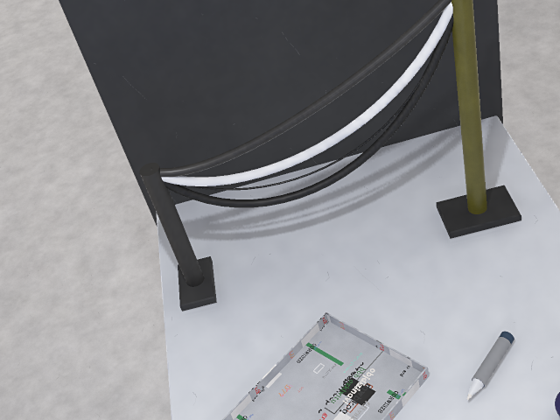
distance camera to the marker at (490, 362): 1.1m.
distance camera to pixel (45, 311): 2.7m.
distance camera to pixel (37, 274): 2.8m.
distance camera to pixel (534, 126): 2.8m.
